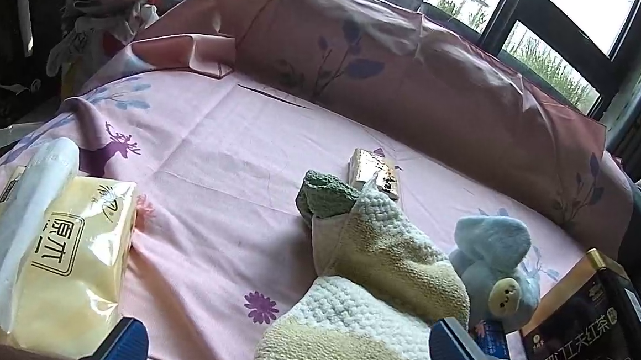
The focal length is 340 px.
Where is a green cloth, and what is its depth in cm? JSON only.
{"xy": [326, 195], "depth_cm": 25.3}
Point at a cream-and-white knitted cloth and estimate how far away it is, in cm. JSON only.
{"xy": [362, 303], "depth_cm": 20.3}
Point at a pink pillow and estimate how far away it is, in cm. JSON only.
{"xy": [402, 44], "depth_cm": 49.2}
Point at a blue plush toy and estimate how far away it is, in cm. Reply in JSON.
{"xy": [495, 259], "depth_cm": 23.1}
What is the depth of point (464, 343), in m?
0.089
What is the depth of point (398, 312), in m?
0.218
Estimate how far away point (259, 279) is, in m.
0.245
